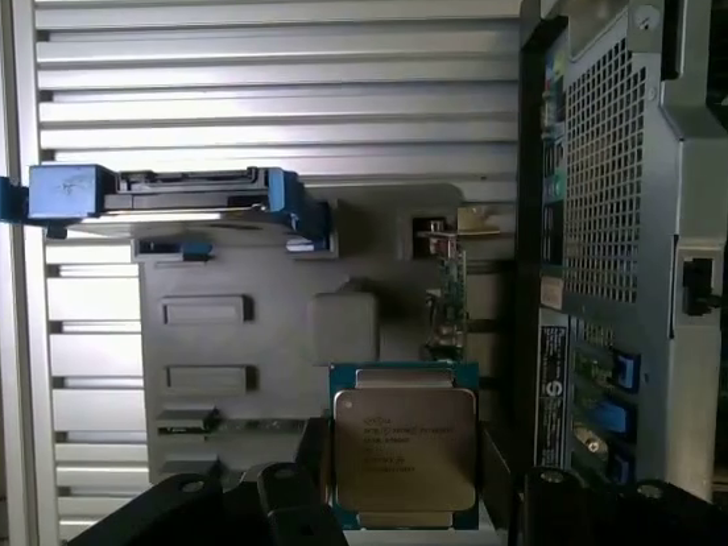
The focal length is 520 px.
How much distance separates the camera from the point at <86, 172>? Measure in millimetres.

The point at <86, 172> sits about 193 mm away.

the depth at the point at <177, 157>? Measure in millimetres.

The point at <177, 157> sits about 353 mm away.

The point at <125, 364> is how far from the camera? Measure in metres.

I'd estimate 0.357 m.

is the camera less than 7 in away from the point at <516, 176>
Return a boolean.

false

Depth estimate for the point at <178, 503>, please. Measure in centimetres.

Approximately 8.9 cm.

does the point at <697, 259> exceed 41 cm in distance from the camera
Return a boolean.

false

